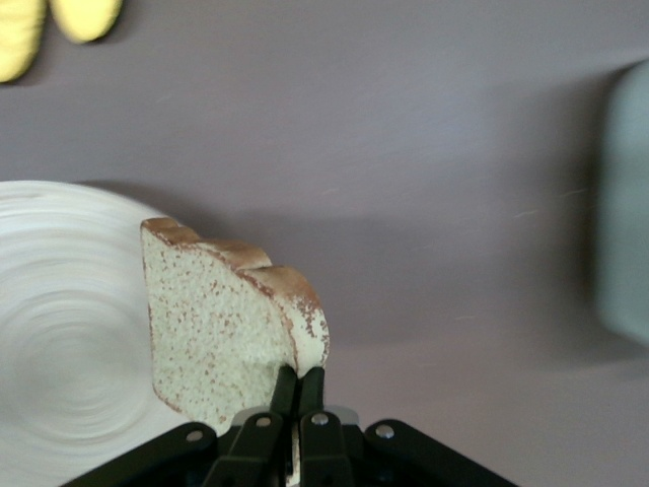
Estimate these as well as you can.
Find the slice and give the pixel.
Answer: column 218, row 325
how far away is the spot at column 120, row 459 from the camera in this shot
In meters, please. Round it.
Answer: Approximately 0.10 meters
